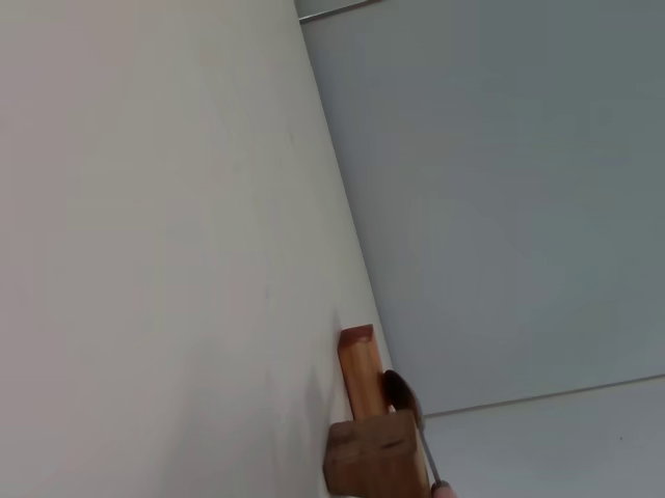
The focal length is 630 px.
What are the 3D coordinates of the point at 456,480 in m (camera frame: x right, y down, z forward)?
(0.143, 0.251, 0.698)

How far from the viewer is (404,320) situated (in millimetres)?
594

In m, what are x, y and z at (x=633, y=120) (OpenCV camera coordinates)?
(0.241, -0.103, 0.501)

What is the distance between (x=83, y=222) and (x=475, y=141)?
457mm

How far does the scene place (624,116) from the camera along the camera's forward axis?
49.9 cm

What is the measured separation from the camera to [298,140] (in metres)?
0.32

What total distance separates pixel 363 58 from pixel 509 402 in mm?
377

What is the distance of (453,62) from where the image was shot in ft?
1.57

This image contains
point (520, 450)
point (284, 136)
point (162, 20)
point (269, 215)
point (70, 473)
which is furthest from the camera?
point (520, 450)

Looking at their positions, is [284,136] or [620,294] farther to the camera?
[620,294]

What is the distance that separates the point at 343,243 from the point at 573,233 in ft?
0.79

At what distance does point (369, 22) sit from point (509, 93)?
12.1 cm

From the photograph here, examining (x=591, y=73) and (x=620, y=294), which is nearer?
(x=591, y=73)

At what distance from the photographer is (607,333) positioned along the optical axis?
60.2 cm

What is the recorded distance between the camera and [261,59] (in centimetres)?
25.8

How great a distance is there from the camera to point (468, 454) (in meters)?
0.68

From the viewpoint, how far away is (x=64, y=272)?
0.08 meters

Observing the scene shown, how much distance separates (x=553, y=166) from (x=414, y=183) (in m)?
0.11

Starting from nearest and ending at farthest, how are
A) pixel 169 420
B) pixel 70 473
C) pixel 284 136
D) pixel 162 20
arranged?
pixel 70 473 < pixel 169 420 < pixel 162 20 < pixel 284 136

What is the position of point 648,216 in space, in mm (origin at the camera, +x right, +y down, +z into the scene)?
(274, -30, 541)

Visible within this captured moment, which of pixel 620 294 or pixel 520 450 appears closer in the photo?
pixel 620 294

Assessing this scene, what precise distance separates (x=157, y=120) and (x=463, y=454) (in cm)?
63.4

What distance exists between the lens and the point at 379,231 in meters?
0.55
